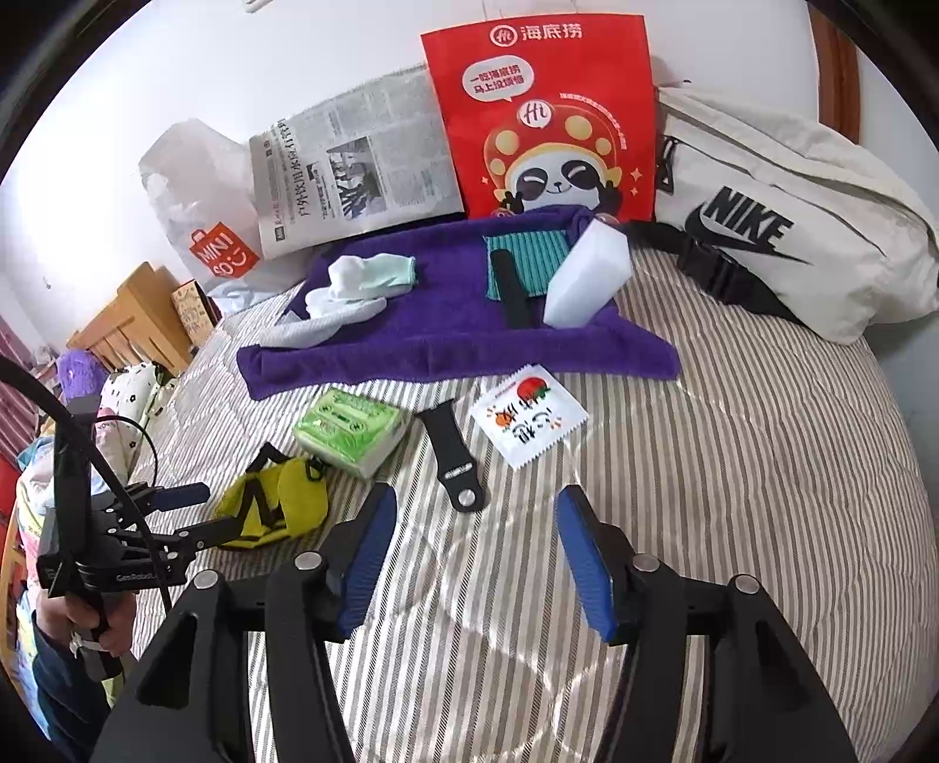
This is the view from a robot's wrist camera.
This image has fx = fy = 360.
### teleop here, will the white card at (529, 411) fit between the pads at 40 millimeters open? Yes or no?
No

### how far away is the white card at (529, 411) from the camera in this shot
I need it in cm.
About 25.0 centimeters

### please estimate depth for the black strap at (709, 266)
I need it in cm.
About 27.9 centimeters

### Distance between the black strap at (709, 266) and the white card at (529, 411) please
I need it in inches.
About 9.2 inches

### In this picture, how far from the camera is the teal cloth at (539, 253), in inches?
About 13.5 inches

